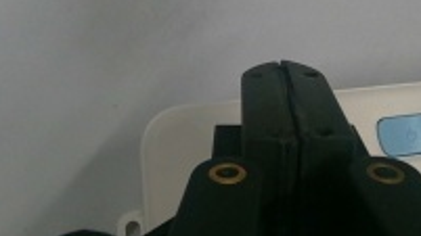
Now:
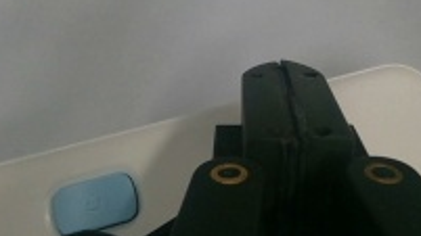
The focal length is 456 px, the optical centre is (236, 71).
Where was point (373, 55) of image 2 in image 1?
out of view
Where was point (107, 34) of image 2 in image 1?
[352, 7]
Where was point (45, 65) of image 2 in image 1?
[303, 24]
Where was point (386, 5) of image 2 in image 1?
out of view
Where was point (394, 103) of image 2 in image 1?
out of view
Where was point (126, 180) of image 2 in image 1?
out of view
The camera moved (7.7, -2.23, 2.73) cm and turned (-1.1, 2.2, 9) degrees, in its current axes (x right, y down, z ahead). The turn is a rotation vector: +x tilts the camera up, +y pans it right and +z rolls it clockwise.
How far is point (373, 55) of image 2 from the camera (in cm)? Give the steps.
In image 1: out of view, so can't triangulate
Depth by eye ≈ 15.9 cm
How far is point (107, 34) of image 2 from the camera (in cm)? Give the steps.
In image 1: (352, 7)
Lens distortion: small
Without the rotation = (352, 7) rotated by (1.1, -2.2, -9) degrees = (322, -17)
Shift in x = 322 - 107 = 215 px
Pixels from centre = 322 - 236 = 86 px
Depth = (focal length · move right - pixels from centre · move ahead) / shift = (456 · 7.7 - 86 · 2.73) / 215 = (3511.2 - 234.78) / 215 = 3276.42 / 215 = 15.2 cm
